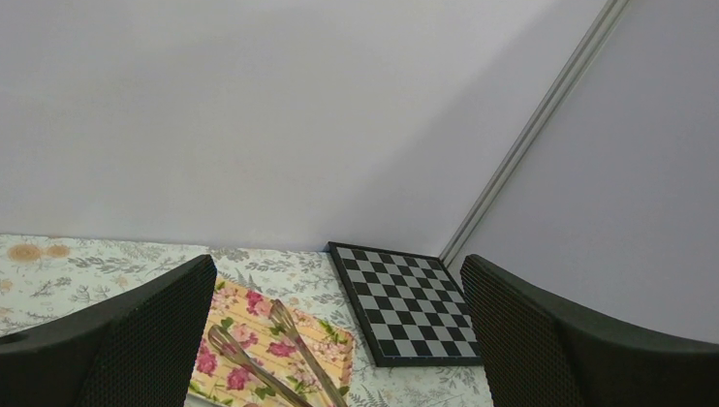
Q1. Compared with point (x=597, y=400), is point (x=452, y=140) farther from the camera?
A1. yep

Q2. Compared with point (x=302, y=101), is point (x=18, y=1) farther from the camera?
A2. nope

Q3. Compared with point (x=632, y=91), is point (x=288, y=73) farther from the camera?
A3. nope

